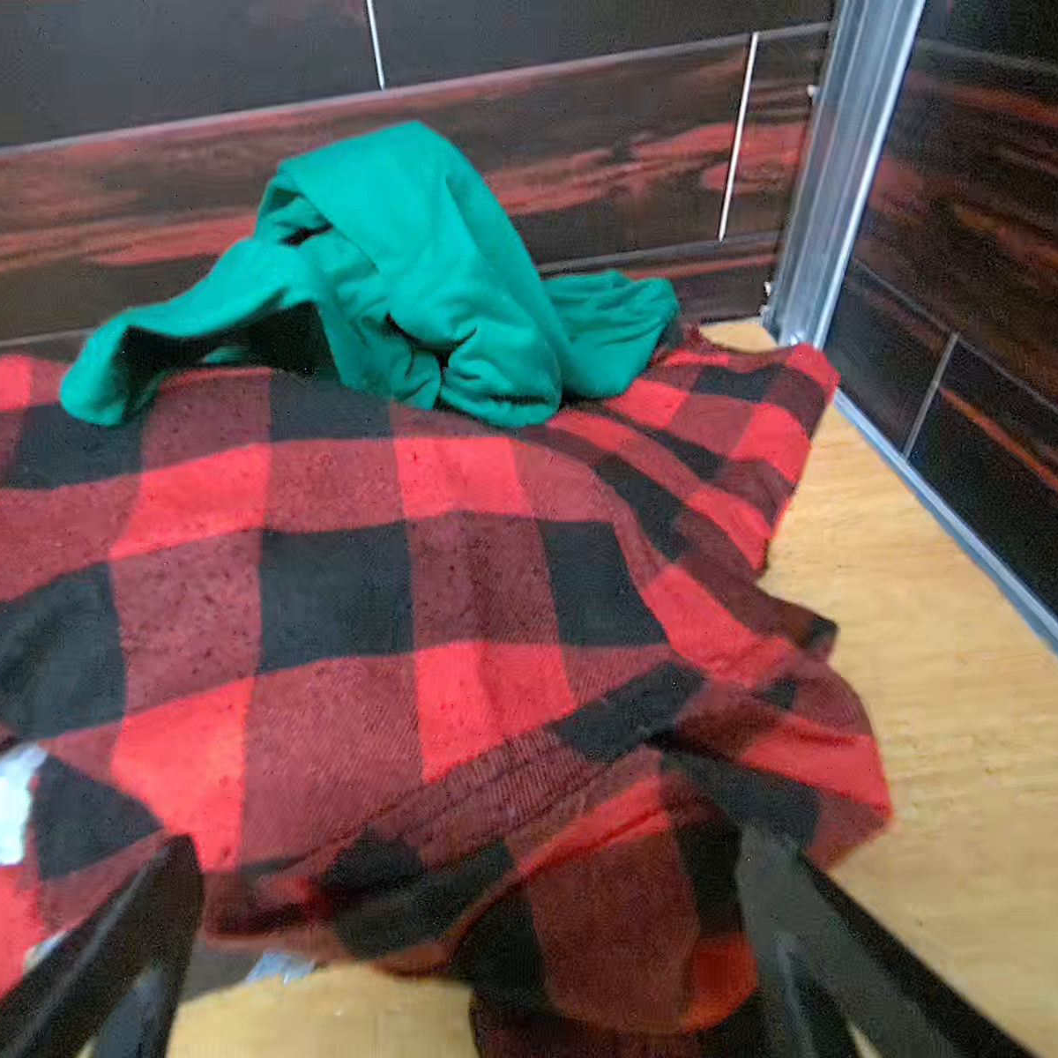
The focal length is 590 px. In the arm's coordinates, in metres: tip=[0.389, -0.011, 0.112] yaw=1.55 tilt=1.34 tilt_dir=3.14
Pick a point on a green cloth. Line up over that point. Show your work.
Green cloth: pixel (384, 288)
Spot straight below the gripper: (485, 1018)
Error right in the picture ~ -0.023 m
Error up in the picture ~ 0.205 m
Picture right, in the arm's axes = (cos(yaw), sin(yaw)) = (cos(1.55), sin(1.55)) = (0.021, 1.000)
Picture up, in the arm's axes = (-sin(yaw), cos(yaw)) = (-1.000, 0.021)
Move = error right * picture right + error up * picture up = -0.023 * (0.021, 1.000) + 0.205 * (-1.000, 0.021) = (-0.205, -0.019) m
New position = tip + move = (0.389, -0.011) + (-0.205, -0.019) = (0.184, -0.030) m
Distance to move = sqrt((-0.205)**2 + (-0.019)**2) = 0.206 m
Lined up already (within 0.02 m)? 0.206 >= 0.02, so no
